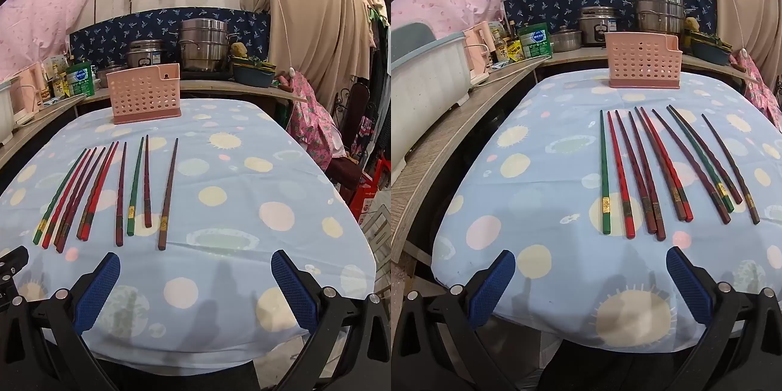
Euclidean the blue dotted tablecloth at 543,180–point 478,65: 65.1 centimetres
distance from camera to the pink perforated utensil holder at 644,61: 33.0 centimetres
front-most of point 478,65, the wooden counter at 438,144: The wooden counter at 438,144
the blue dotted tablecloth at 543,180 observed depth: 22.6 centimetres
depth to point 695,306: 6.6 centimetres
